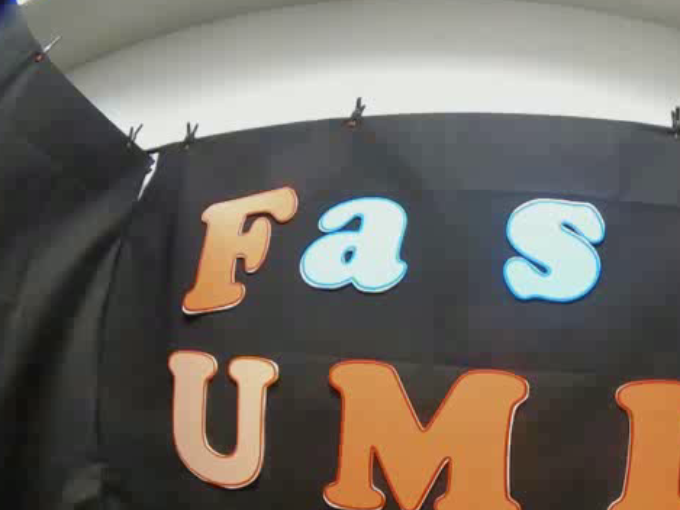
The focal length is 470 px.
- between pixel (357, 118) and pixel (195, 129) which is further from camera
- Pixel (195, 129).
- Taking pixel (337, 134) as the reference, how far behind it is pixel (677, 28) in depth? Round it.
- 0.3 metres.
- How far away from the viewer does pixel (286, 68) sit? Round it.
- 1.8 metres.
